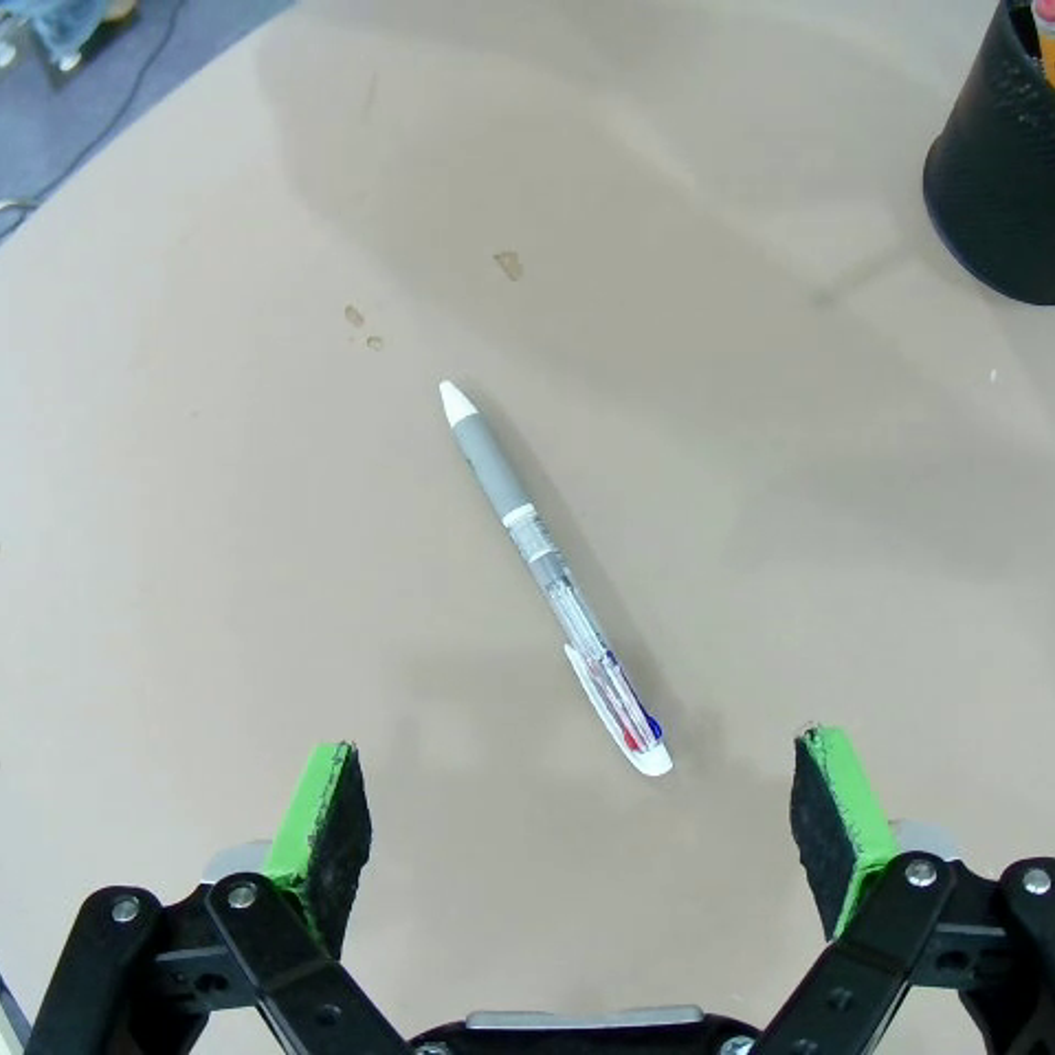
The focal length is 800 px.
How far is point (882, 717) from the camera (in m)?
0.231
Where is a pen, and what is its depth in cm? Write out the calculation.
Pixel: (634, 730)
Endpoints: (439, 385), (658, 774)
Apparent span = √((658 - 439)² + (774 - 385)²) = 446 px
Real span ≈ 14.1 cm
Depth = focal length · real span / apparent span = 800 · 14.1 / 446 = 25.3 cm
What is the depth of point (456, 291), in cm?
26.6
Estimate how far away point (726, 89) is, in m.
0.261
